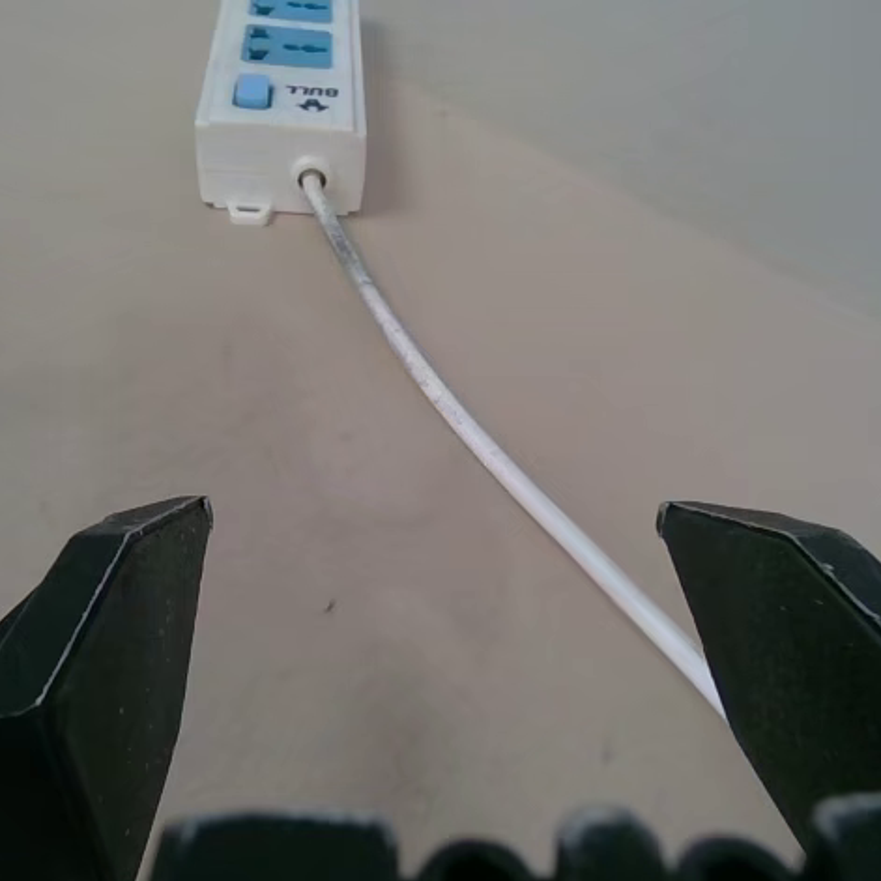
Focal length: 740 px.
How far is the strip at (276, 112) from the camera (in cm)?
24.7
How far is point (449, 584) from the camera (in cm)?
19.4
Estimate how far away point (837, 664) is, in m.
0.068
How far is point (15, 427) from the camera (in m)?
0.193
